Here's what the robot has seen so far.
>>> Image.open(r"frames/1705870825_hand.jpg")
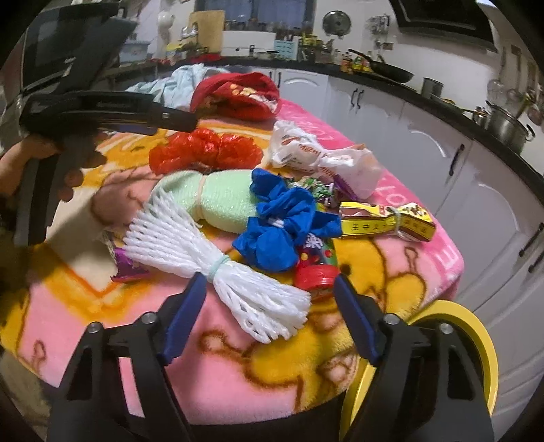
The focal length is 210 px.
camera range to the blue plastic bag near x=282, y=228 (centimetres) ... 15.7
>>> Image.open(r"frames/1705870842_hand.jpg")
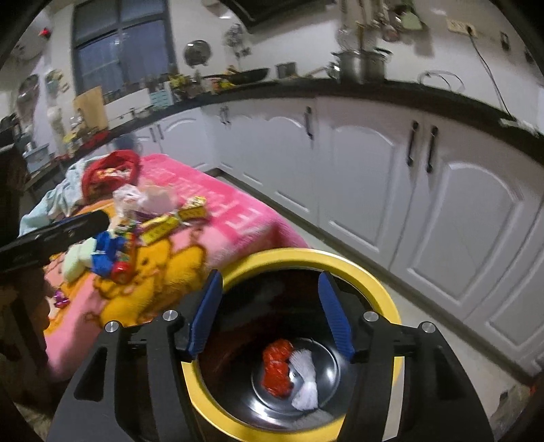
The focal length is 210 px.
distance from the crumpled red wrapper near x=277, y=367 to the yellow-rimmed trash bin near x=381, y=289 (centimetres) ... 26.6
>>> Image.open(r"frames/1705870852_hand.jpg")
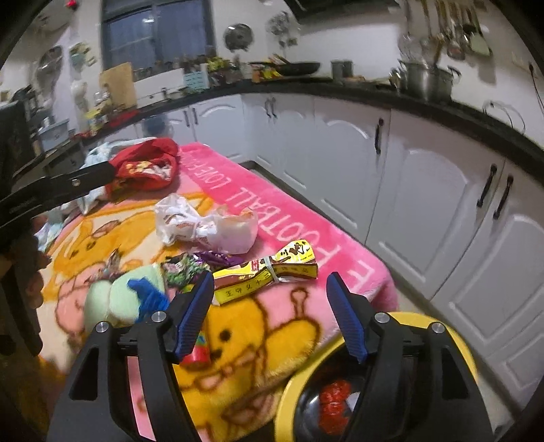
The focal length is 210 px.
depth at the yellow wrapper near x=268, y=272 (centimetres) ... 22.2
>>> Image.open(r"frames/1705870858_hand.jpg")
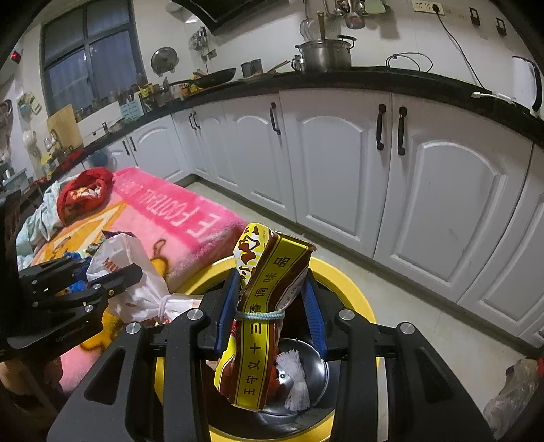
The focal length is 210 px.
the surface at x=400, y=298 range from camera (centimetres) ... 63.8
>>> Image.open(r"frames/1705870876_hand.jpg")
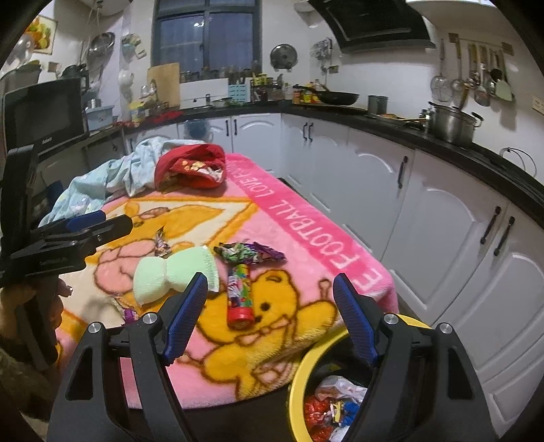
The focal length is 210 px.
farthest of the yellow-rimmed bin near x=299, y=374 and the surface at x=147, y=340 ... yellow-rimmed bin near x=299, y=374
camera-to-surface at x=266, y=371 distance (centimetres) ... 20.2
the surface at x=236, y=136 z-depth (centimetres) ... 150.3
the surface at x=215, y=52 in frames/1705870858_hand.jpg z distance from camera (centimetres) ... 137.9
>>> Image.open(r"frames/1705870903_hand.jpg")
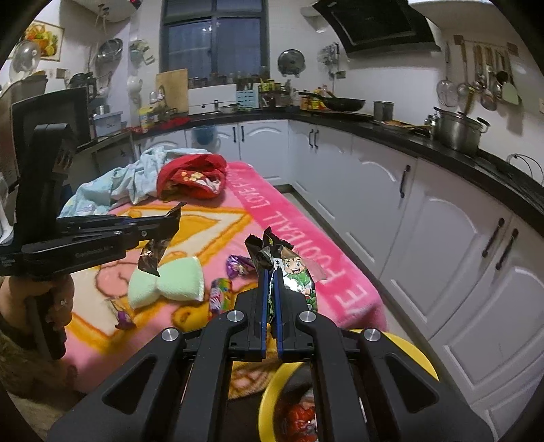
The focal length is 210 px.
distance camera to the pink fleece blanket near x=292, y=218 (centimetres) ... 48.4
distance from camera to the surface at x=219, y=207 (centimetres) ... 53.5
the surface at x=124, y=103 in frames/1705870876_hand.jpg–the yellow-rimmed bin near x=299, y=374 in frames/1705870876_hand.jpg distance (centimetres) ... 215.9
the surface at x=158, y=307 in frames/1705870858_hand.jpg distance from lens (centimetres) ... 14.8
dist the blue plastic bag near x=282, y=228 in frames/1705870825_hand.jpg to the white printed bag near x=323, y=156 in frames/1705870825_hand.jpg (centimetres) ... 13.9
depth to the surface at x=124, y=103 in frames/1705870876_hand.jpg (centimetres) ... 130.8
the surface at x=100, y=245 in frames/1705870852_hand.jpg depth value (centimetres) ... 30.7
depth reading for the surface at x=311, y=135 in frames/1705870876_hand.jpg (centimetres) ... 121.7
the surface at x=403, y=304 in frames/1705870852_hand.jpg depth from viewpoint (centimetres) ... 68.4
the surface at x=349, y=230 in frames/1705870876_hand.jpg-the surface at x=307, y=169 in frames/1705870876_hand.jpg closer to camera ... surface at x=349, y=230 in frames/1705870876_hand.jpg
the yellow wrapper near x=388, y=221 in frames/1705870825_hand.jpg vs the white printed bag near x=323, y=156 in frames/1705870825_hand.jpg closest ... yellow wrapper
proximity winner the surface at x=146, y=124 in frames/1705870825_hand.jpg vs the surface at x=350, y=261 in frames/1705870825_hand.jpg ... surface at x=146, y=124 in frames/1705870825_hand.jpg
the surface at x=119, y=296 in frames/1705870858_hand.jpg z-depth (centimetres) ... 13.8
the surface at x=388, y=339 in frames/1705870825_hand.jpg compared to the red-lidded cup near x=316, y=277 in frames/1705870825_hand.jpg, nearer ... surface at x=388, y=339 in frames/1705870825_hand.jpg
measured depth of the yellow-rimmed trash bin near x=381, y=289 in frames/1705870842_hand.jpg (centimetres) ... 23.0
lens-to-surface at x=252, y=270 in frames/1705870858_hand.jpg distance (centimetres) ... 10.9
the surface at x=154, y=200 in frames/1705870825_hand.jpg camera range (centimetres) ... 15.5
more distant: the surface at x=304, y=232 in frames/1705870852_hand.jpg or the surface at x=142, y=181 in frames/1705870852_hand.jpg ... surface at x=142, y=181 in frames/1705870852_hand.jpg
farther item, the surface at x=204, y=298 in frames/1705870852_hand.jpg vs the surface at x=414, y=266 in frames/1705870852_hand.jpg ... surface at x=414, y=266 in frames/1705870852_hand.jpg
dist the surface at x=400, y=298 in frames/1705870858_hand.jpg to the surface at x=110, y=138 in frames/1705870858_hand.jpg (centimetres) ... 198.9
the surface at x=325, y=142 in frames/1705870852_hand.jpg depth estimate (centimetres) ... 84.9
